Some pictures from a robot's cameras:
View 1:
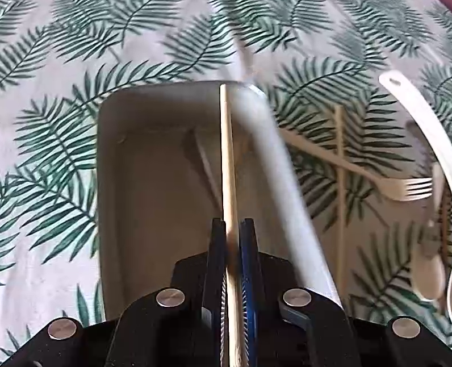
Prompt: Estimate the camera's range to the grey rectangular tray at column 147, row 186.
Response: around 25.8 cm

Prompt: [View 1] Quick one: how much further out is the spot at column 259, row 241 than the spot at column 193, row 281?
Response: around 15.5 cm

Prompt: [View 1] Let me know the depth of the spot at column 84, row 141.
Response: around 27.3 cm

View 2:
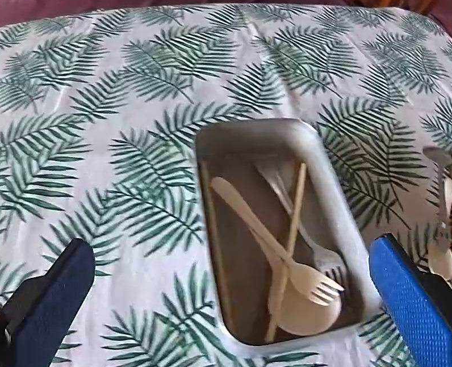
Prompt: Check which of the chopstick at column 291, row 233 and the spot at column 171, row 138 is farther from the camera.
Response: the spot at column 171, row 138

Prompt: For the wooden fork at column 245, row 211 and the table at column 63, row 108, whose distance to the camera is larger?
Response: the table

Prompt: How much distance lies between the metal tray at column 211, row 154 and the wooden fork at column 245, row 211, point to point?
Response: around 8.2 cm

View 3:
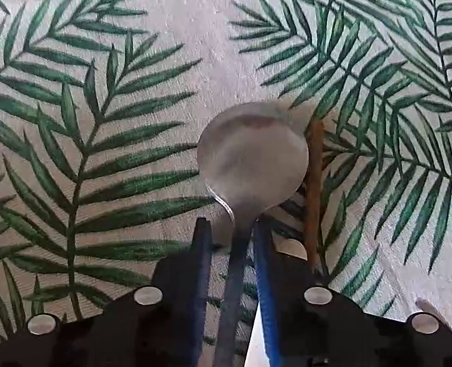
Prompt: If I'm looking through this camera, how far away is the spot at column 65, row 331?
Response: around 6.9 cm

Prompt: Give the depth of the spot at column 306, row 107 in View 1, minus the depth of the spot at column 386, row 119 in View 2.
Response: -11.1 cm

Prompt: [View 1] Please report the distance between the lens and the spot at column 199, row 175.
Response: around 26.7 cm

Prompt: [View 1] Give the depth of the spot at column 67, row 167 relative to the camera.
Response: around 25.9 cm

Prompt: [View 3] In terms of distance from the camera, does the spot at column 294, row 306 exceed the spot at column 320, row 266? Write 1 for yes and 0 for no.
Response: 0

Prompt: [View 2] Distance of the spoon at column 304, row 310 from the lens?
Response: around 25.7 cm

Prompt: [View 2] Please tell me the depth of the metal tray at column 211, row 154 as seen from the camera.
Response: around 35.5 cm

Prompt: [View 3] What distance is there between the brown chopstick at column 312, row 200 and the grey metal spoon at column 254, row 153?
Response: around 3.0 cm

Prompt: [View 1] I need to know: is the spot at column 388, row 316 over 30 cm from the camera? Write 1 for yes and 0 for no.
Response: 0

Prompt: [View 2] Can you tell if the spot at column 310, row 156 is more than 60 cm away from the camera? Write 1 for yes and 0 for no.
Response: 0

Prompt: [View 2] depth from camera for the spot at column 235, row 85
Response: around 45.5 cm

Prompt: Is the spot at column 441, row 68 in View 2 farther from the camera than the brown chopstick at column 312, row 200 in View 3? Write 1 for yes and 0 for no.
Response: 1

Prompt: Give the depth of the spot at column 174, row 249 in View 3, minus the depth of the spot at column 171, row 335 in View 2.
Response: -13.0 cm

